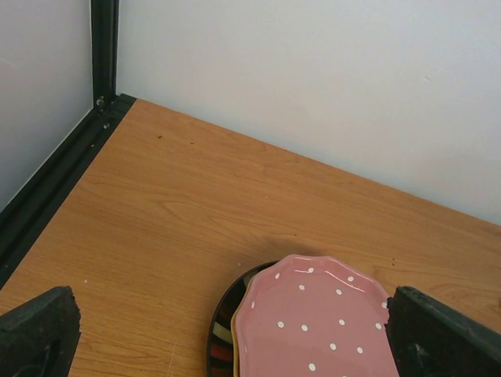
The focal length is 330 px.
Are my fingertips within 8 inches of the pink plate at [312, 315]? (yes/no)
no
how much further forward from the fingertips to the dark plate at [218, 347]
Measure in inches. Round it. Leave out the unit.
6
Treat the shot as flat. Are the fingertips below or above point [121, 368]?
above
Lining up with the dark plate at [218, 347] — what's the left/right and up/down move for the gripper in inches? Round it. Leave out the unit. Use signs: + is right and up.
[+0, -8]
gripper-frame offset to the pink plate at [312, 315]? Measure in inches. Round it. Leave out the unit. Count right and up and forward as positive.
[+3, -8, +7]
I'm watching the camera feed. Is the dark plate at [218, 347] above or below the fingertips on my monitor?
below
